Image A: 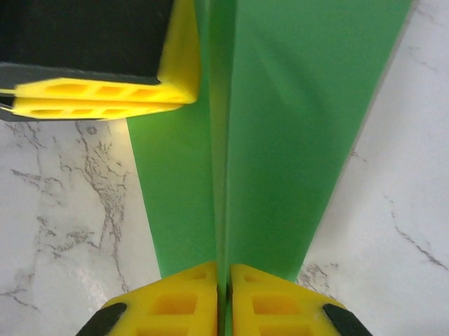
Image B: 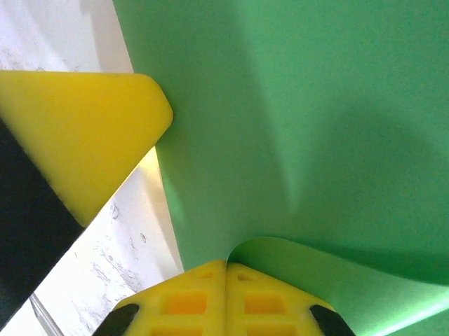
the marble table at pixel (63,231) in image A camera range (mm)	114
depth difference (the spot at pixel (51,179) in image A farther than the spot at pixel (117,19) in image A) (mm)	54
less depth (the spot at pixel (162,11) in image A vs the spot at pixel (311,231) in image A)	spot at pixel (162,11) in image A
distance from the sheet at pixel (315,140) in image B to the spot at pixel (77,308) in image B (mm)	333
